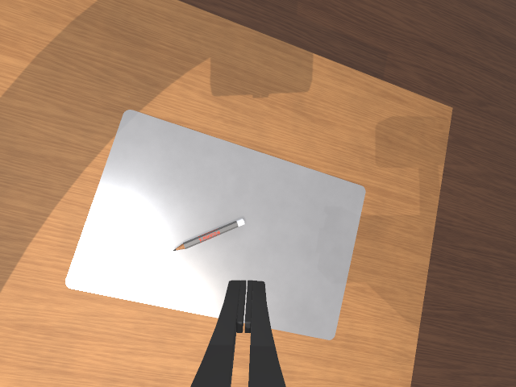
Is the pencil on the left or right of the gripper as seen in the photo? Left, that's it.
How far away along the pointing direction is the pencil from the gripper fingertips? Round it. 25 cm in the pointing direction.
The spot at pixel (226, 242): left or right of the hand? Left, judging by the image.
